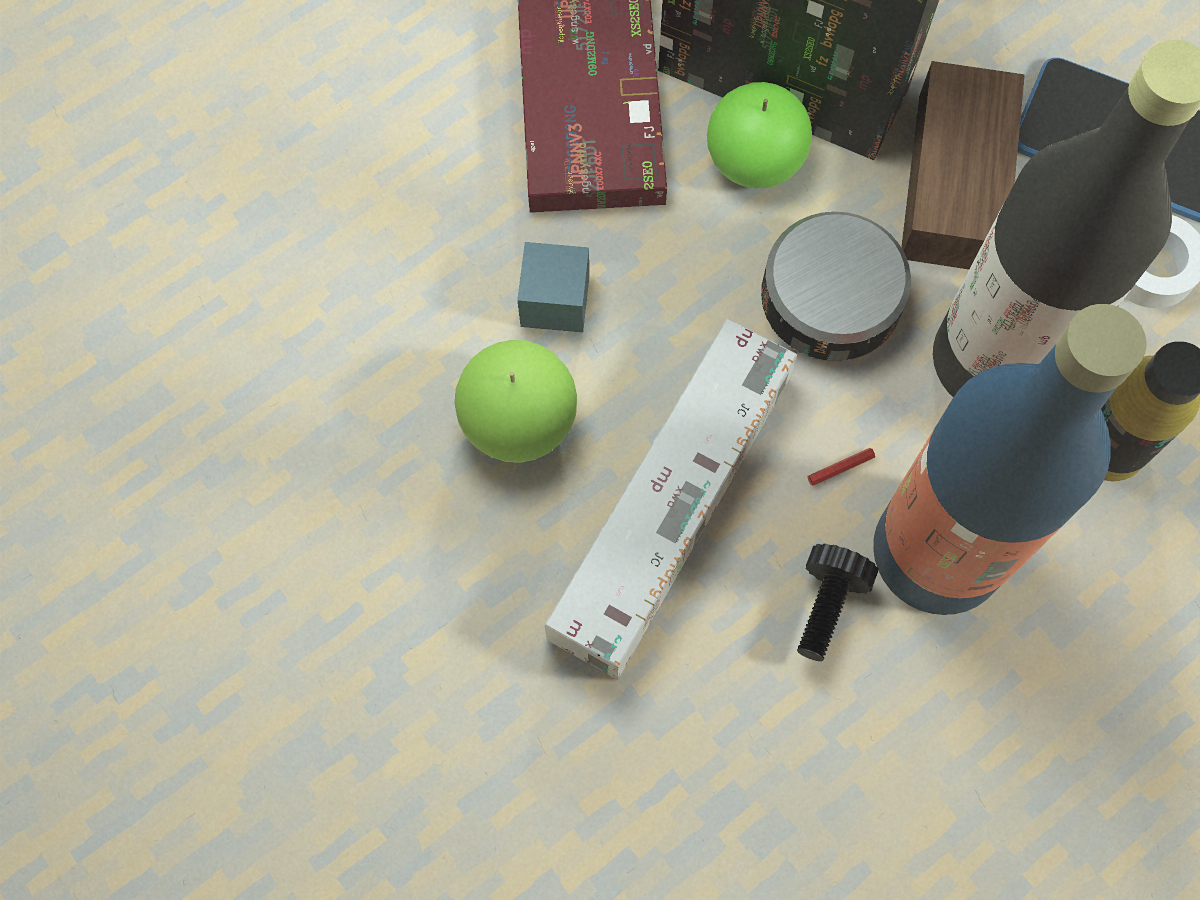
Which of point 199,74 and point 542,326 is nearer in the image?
point 542,326

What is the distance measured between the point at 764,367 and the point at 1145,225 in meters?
0.233

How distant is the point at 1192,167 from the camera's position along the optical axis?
3.053ft

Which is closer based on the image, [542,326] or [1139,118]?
[1139,118]

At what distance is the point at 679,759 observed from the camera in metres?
0.820

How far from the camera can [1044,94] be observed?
948mm

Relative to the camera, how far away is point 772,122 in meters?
0.885

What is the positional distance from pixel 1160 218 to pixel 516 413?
341 mm

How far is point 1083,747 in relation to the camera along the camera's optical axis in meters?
0.822

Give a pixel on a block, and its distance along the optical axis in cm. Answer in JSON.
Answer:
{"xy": [553, 287], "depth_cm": 87.2}

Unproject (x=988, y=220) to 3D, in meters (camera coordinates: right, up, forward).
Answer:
(0.228, 0.135, 0.885)

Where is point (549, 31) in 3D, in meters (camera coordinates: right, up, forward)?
(-0.032, 0.263, 0.947)

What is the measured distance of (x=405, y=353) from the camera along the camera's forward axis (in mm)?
899

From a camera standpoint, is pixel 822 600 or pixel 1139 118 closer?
pixel 1139 118

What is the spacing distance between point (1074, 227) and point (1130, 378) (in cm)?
13.4

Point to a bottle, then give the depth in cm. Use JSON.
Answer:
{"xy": [1152, 407], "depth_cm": 78.4}

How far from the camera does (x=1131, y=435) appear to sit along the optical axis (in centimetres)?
80.8

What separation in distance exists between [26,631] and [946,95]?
622 millimetres

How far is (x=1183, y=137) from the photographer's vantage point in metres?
0.937
